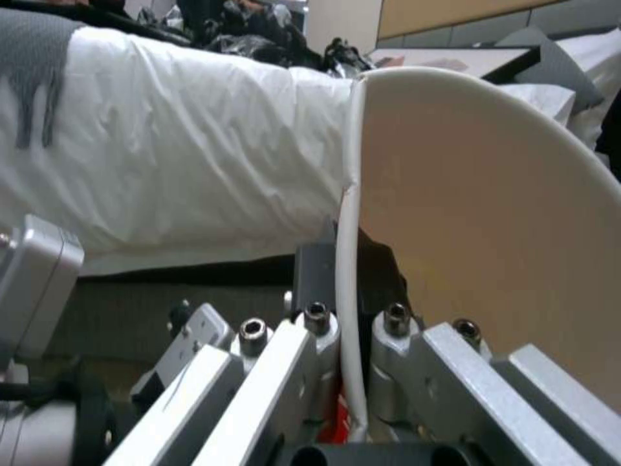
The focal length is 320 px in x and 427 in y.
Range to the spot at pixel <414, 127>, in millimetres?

169 millimetres

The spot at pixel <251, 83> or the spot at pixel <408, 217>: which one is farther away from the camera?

the spot at pixel <251, 83>

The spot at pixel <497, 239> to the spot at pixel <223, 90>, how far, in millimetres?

518 millimetres

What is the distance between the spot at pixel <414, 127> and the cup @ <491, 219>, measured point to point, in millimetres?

64 millimetres

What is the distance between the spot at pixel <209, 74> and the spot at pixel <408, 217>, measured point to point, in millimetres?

500 millimetres

